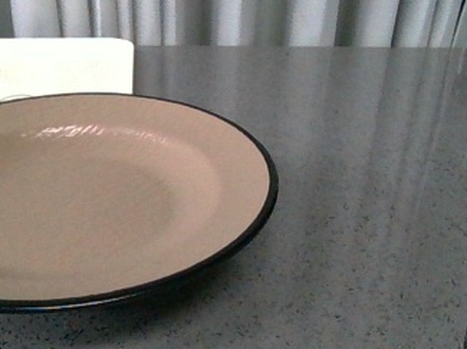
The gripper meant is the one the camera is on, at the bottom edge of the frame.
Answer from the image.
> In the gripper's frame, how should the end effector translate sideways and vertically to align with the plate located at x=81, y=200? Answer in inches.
2.5 inches left, then 3.8 inches down
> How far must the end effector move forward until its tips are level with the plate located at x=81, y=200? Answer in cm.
Around 22.0 centimetres
